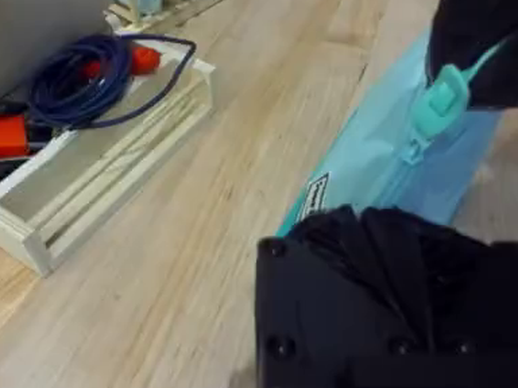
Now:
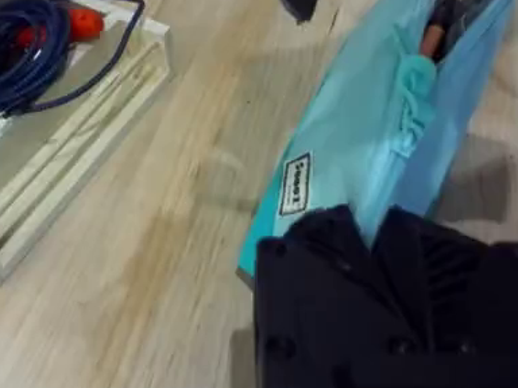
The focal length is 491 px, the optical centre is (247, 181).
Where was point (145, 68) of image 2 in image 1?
[190, 101]
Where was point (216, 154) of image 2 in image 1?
[248, 178]
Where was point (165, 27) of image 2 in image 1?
[211, 67]
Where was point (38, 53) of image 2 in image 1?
[102, 80]
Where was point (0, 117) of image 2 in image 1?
[66, 130]
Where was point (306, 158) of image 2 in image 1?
[325, 177]
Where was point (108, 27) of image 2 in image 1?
[163, 64]
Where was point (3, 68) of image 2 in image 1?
[70, 92]
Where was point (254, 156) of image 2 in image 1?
[282, 183]
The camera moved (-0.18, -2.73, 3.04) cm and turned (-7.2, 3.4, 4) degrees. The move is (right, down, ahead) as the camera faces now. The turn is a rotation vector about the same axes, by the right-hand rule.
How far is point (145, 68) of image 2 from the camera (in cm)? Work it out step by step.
Same point in image 1: (190, 101)
Lens distortion: small
With the camera's turn undone = (190, 101) rotated by (7.2, -3.4, -4) degrees = (150, 40)
Shift in y = 40 - 68 = -28 px
Pixels from centre = 40 - 181 = -141 px
Depth = (focal length · move down - pixels from centre · move ahead) / shift = (491 · (-2.73) - (-141) · 3.04) / (-28) = (-1340.43 - (-428.64)) / (-28) = -911.79 / (-28) = 32.6 cm
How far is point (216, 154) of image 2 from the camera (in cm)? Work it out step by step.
Same point in image 1: (248, 178)
Lens distortion: small
With the camera's turn undone = (248, 178) rotated by (7.2, -3.4, -4) degrees = (216, 117)
Shift in y = 117 - 154 = -37 px
Pixels from centre = 117 - 181 = -64 px
Depth = (focal length · move down - pixels from centre · move ahead) / shift = (491 · (-2.73) - (-64) · 3.04) / (-37) = (-1340.43 - (-194.56)) / (-37) = -1145.87 / (-37) = 31.0 cm
